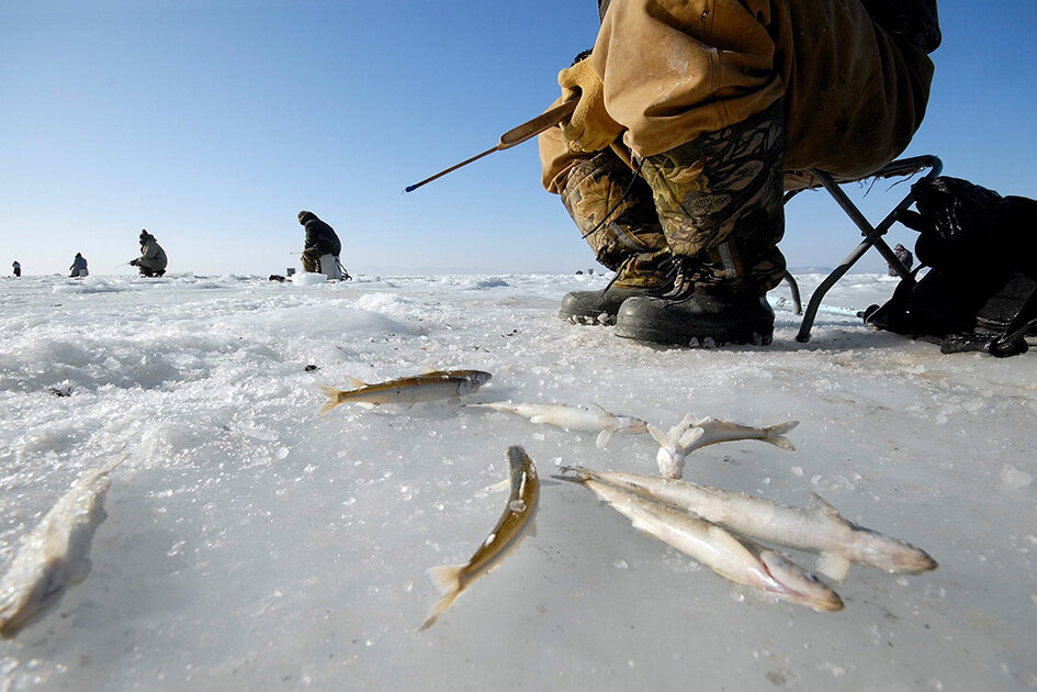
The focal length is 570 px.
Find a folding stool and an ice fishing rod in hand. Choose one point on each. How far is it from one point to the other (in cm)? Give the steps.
Folding stool: at (864, 226), depth ≈ 109.2 cm
Ice fishing rod in hand: at (511, 138), depth ≈ 103.9 cm
Gap in the image plane ≈ 69.5 cm
Depth gap = 109.2 - 103.9 = 5.3 cm
Straight-line distance = sqrt(gap in the image plane^2 + depth gap^2) = sqrt(69.5^2 + 5.3^2) = 69.7 cm
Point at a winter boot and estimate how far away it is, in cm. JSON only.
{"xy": [717, 237], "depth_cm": 92.5}
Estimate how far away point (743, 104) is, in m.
0.788
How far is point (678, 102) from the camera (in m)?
0.789
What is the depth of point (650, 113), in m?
0.806
